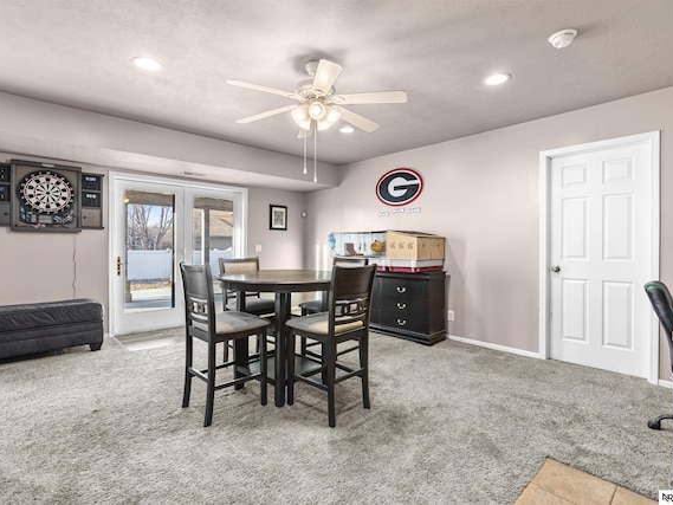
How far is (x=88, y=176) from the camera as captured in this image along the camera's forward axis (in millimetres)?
4151

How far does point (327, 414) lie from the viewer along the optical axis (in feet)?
7.79

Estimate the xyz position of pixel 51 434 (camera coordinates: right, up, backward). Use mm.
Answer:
(-1694, -1084, -2103)

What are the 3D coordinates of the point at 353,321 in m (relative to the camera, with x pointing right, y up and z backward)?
(0.11, -0.47, -2.40)

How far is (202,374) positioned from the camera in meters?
2.44

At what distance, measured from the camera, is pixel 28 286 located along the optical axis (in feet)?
12.6

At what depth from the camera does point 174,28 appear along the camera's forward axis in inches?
82.4

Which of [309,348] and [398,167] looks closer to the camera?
[309,348]

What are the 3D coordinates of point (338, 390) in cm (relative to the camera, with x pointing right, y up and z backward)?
(2, -108, -276)

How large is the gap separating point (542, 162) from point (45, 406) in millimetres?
4688

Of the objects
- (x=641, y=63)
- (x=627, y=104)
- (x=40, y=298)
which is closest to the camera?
(x=641, y=63)

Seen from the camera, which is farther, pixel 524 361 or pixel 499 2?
pixel 524 361

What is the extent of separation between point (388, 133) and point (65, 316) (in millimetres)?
3935

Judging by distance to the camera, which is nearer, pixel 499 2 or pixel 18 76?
pixel 499 2

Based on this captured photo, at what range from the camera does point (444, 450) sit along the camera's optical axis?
1.96 m

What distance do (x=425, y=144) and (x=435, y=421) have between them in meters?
3.33

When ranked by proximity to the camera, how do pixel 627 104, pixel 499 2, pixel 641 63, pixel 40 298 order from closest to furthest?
pixel 499 2 < pixel 641 63 < pixel 627 104 < pixel 40 298

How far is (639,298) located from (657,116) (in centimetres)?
153

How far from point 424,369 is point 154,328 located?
3566mm

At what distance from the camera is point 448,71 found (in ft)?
8.55

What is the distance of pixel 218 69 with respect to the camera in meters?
2.57

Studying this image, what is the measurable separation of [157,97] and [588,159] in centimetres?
397

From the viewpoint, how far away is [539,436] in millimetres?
2099
